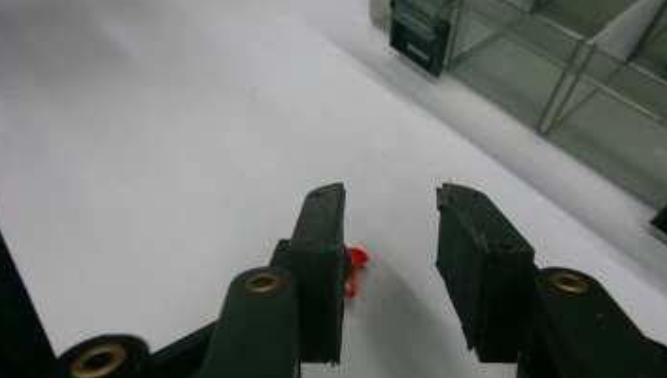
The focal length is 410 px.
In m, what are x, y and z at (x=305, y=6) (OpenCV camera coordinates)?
(-0.014, -0.091, 0.206)

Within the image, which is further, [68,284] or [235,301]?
[68,284]

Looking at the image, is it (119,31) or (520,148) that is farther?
(119,31)

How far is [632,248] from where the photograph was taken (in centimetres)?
12.4

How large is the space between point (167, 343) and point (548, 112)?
14.4 centimetres

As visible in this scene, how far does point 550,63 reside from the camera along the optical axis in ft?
0.407

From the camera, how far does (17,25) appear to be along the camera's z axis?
21.1cm

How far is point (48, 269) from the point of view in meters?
0.135

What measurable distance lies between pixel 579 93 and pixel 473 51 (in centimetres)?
4.1

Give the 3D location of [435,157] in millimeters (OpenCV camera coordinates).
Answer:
(38, -11, 149)

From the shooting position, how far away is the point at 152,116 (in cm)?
17.0

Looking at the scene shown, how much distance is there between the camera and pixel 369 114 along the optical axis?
0.163 metres

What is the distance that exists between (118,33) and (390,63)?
0.132 m

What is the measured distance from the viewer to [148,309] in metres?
0.126

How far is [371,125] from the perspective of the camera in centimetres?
16.0

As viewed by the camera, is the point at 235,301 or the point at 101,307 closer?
the point at 235,301

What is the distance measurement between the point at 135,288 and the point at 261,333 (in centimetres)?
9.2
